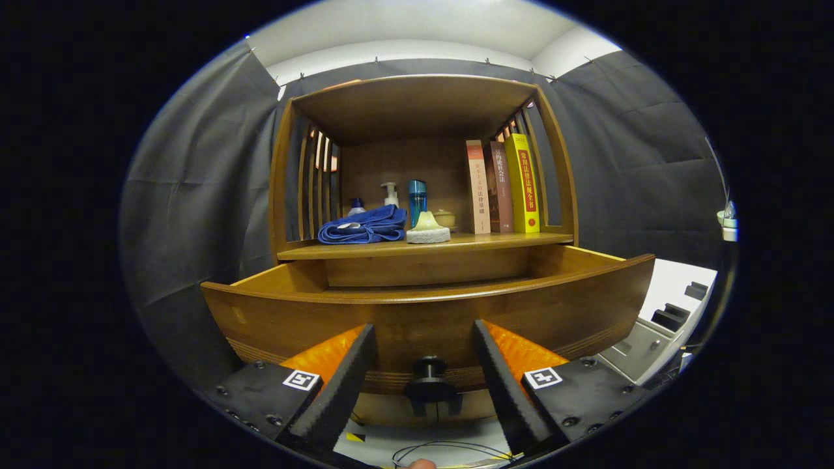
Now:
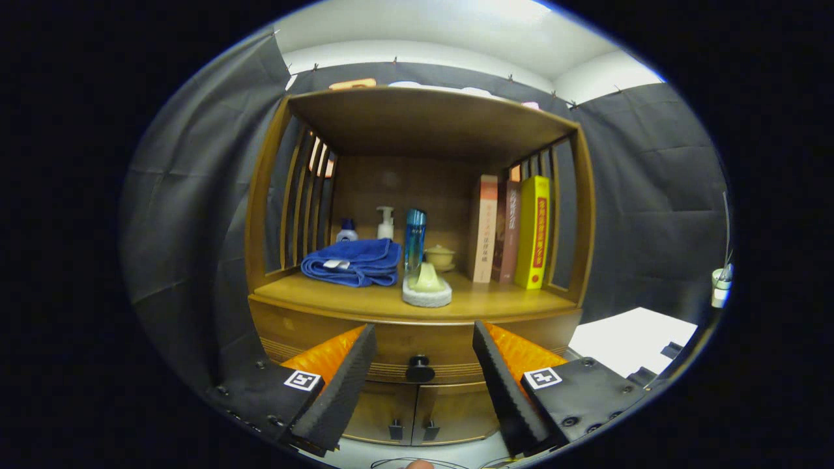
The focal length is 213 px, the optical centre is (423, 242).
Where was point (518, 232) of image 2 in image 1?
[508, 184]
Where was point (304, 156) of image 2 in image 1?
[311, 148]
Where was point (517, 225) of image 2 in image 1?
[506, 178]
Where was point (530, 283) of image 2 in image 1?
[527, 226]
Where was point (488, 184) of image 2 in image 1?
[473, 146]
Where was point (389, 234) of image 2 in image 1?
[394, 203]
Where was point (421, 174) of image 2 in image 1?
[416, 152]
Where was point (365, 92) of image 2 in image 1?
[352, 86]
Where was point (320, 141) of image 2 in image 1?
[323, 134]
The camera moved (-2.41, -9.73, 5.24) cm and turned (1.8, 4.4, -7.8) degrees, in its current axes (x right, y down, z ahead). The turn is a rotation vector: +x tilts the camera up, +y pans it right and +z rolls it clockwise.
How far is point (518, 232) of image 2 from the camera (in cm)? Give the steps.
In image 1: (508, 184)
Lens distortion: too large to triangulate
Depth ≈ 47.5 cm
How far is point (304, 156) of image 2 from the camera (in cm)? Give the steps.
In image 1: (311, 148)
Lens distortion: too large to triangulate
Depth ≈ 39.7 cm
